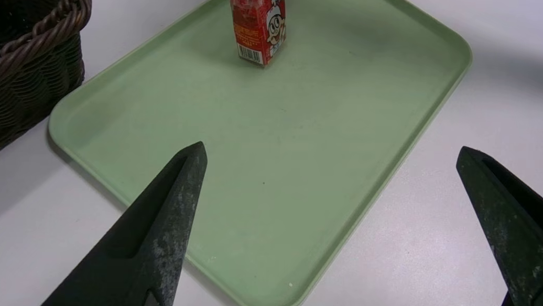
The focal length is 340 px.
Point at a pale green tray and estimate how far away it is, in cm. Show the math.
Position in the image: (306, 125)
Edges: (163, 31), (378, 191)
Span in the image = √((378 − 163)² + (191 − 31)²) = 268 px
Physical span ≈ 27.2 cm
Depth = focal length × physical span ÷ span in the image = 340 × 27.2 ÷ 268 = 34.5 cm
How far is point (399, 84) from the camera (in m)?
0.371
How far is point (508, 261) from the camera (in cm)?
9.2
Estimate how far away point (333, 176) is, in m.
0.315
